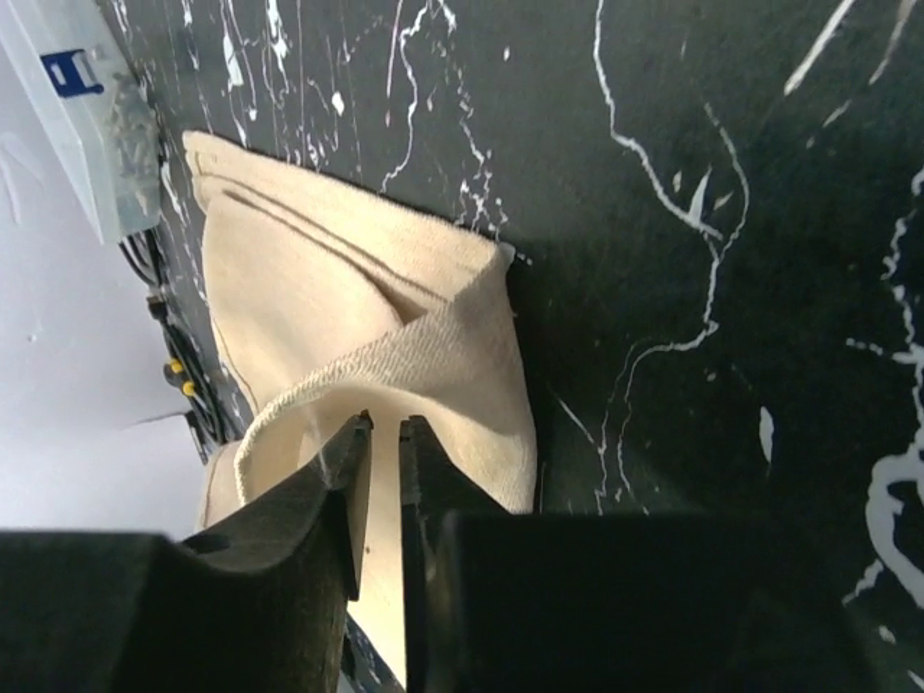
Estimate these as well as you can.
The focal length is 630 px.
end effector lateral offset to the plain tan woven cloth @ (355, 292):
11 mm to the left.
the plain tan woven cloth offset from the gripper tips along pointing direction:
71 mm.
